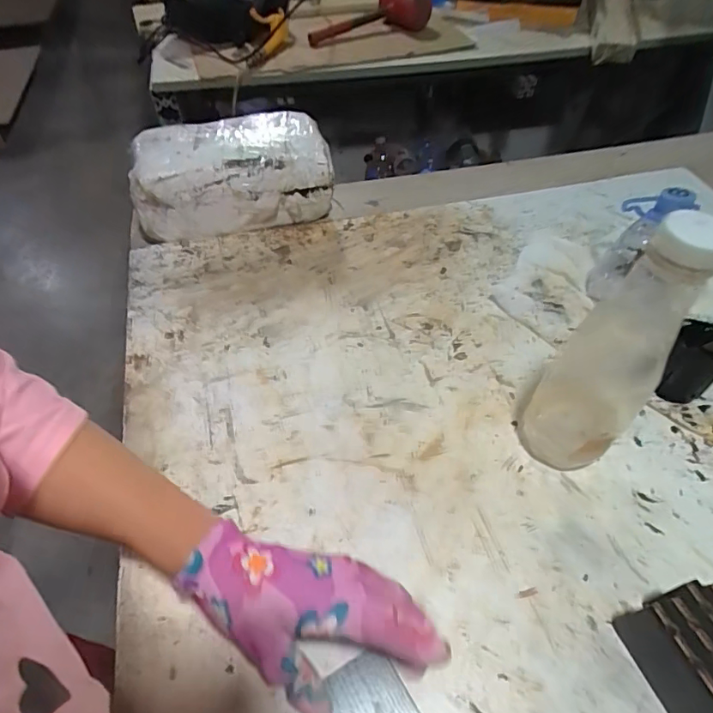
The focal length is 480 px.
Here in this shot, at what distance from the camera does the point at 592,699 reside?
31.8cm

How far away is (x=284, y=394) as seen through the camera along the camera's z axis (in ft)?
1.595

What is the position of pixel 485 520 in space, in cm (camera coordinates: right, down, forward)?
(10.8, 13.9, 40.3)

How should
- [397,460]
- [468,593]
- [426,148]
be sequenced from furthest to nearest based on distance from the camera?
[426,148] → [397,460] → [468,593]

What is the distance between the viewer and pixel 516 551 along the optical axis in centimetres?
38.6

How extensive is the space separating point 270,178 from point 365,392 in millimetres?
321

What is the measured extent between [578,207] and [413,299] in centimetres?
31.6

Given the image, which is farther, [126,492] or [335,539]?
[335,539]

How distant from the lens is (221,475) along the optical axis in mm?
427

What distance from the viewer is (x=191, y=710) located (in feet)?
1.013

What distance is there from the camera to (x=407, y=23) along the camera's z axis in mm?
1369

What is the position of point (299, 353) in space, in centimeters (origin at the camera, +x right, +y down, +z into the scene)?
(-6.2, -0.3, 52.3)

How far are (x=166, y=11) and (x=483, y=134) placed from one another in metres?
1.024

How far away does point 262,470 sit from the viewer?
430 mm

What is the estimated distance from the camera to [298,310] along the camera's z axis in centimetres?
56.9

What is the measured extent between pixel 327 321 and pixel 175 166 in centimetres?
28.2

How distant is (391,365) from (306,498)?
17.4cm

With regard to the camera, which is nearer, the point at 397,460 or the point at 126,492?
the point at 126,492

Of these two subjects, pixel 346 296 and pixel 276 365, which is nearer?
pixel 276 365

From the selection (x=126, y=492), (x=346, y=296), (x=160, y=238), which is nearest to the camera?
(x=126, y=492)

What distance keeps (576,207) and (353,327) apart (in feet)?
1.309

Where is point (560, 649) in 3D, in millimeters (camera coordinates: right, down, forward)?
(148, 213, 342)

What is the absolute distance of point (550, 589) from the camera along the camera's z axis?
37.0cm
